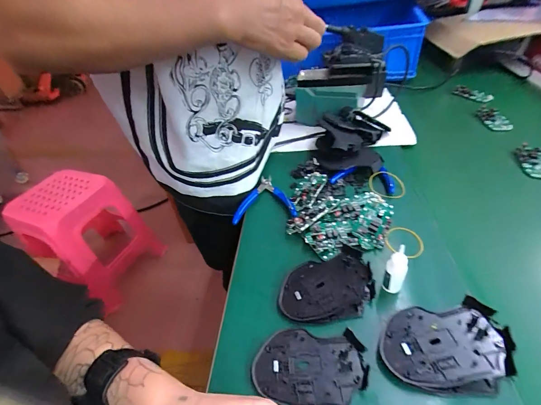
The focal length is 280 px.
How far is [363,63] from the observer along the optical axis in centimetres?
70.4

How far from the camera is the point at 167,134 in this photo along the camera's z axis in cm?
42.9

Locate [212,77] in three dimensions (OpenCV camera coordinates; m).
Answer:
(-0.079, -0.170, 0.379)

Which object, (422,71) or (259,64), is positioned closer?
(259,64)

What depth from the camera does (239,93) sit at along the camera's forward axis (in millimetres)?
408

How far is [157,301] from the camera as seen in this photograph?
52.00 inches

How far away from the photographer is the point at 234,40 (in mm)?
348

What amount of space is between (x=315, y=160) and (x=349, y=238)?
20.6 centimetres

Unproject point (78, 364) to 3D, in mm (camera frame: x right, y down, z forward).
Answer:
(-190, 161, 277)

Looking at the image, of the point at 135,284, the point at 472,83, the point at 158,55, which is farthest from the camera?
the point at 135,284

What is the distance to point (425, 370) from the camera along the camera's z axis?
267 mm

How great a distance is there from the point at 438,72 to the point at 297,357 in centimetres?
88.1

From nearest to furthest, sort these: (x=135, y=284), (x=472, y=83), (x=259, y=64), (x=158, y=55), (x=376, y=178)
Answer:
(x=158, y=55) → (x=259, y=64) → (x=376, y=178) → (x=472, y=83) → (x=135, y=284)

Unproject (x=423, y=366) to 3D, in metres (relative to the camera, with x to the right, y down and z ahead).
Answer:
(0.147, 0.158, 0.270)

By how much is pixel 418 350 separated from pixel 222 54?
0.417 metres

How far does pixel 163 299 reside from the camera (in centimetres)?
132.8

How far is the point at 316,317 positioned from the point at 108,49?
41.2 cm

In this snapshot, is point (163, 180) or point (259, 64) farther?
point (163, 180)

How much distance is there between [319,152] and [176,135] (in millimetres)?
296

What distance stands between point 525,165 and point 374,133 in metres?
0.263

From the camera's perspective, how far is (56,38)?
0.998 ft

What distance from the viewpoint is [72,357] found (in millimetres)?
281

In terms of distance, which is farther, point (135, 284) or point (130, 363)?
point (135, 284)
